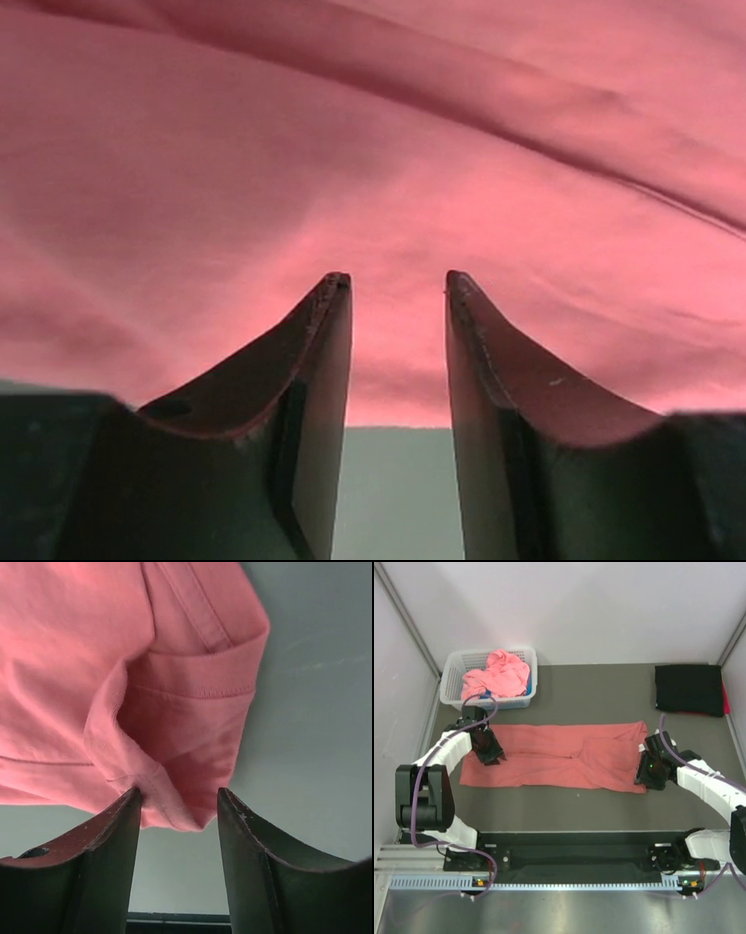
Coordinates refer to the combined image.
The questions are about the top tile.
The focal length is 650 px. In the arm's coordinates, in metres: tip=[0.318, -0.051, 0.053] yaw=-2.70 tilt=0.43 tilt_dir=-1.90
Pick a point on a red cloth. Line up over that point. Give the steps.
Red cloth: at (384, 55)
Spot straight below the gripper: (363, 219)
Offset right in the picture ≈ 0.006 m
Offset up in the picture ≈ 0.045 m
Picture right, in the arm's axes = (cos(yaw), sin(yaw)) = (cos(-2.70), sin(-2.70)) = (-0.904, -0.427)
Picture up, in the arm's axes = (-sin(yaw), cos(yaw)) = (0.427, -0.904)
Move = offset right × picture right + offset up × picture up = 0.006 × (-0.904, -0.427) + 0.045 × (0.427, -0.904) = (0.014, -0.043) m
Goal = tip + move = (0.318, -0.051) + (0.014, -0.043) = (0.332, -0.094) m
Distance to move = √(0.014² + (-0.043)²) = 0.045 m
Lined up already (within 0.02 m)? 0.045 ≥ 0.02, so no
